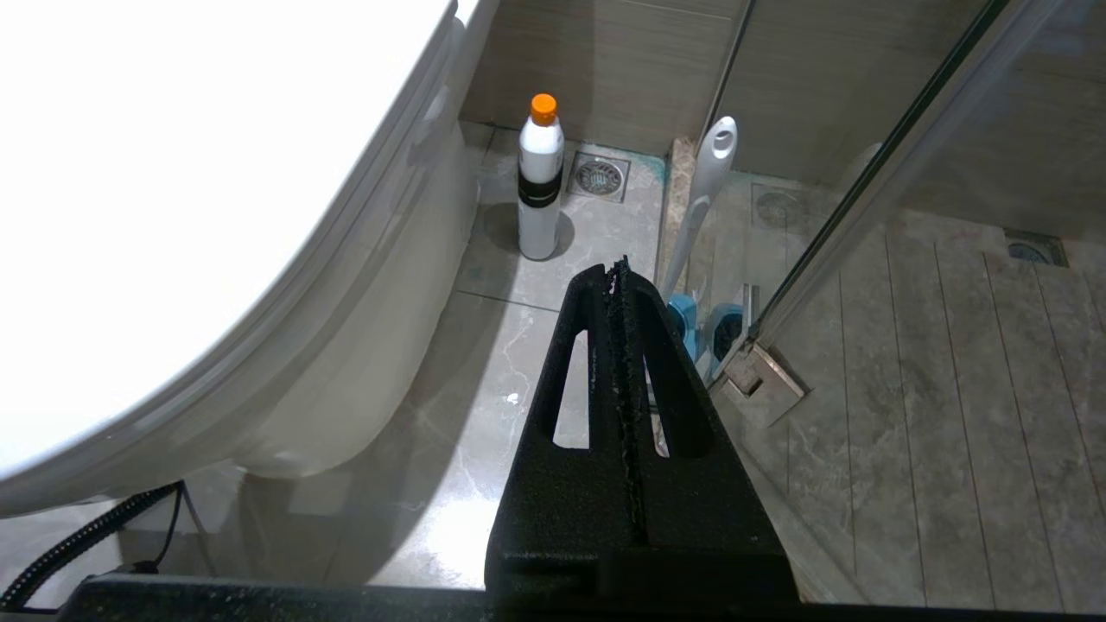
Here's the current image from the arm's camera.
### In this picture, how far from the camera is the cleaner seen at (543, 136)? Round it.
68 cm.

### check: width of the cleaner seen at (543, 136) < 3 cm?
No.

